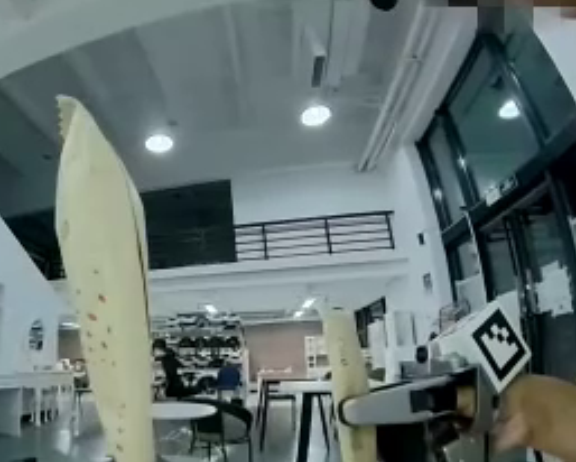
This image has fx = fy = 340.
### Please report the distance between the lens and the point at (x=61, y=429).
121.8 inches

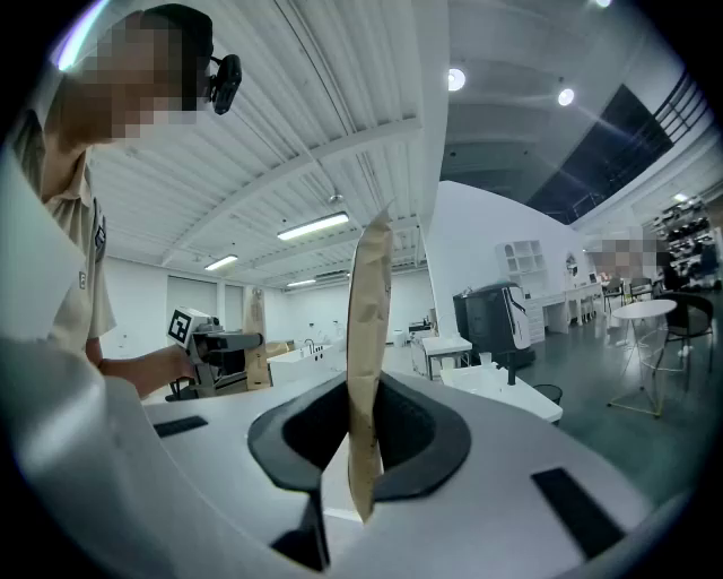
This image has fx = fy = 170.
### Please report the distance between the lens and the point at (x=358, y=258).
4.0 inches

